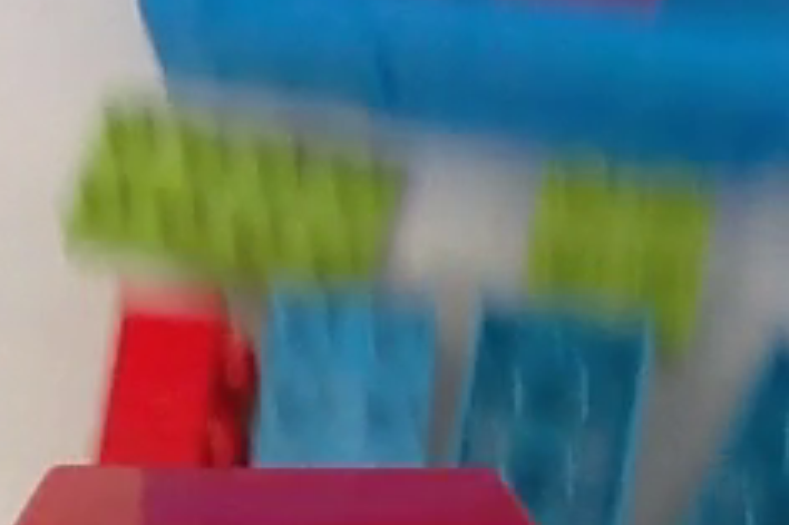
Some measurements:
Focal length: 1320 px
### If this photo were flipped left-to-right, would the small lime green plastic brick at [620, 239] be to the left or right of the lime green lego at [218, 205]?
left

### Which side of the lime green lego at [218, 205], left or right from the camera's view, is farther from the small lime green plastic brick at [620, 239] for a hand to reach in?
left

